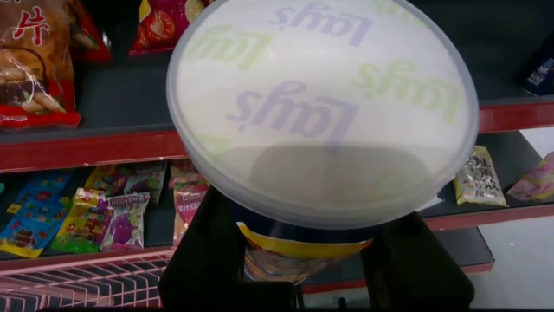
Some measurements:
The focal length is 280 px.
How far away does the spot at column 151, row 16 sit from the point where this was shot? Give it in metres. approx. 0.431 m
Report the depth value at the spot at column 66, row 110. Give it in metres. approx. 0.364 m
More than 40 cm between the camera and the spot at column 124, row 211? yep
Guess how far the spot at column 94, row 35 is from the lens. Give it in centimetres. approx. 45.5 cm
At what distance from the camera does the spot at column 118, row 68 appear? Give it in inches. approx. 17.6 in
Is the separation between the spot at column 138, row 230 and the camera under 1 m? yep
